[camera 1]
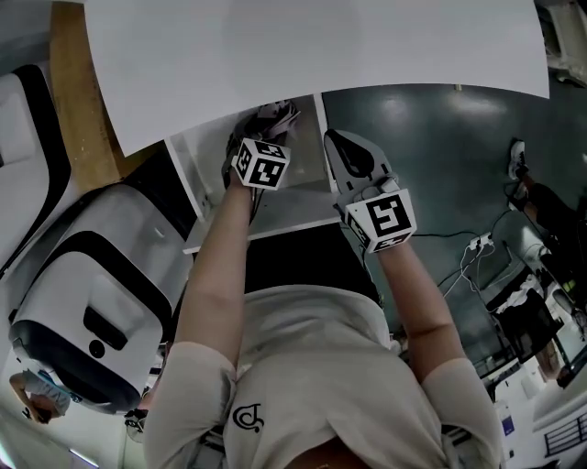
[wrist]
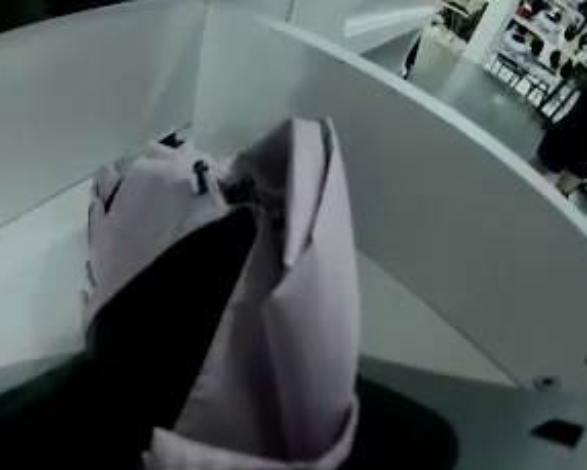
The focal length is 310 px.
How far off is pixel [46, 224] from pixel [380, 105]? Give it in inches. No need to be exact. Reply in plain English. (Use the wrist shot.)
Looks like 6 inches.

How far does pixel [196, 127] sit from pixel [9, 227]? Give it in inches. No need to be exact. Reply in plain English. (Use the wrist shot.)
Straight line: 4 inches.

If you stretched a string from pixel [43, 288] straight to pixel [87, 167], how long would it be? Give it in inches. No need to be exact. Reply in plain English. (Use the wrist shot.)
Roughly 2 inches in a straight line.

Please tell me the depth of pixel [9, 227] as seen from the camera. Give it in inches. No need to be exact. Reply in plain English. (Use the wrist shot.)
Somewhere near 4 inches.

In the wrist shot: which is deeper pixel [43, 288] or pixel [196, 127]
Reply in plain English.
Looks like pixel [196, 127].

